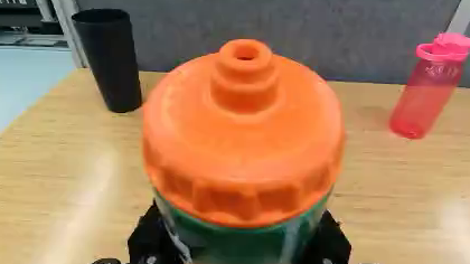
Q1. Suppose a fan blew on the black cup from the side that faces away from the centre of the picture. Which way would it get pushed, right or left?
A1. right

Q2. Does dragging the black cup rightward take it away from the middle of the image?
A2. no

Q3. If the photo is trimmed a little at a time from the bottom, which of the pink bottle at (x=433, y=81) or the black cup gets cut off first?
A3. the pink bottle

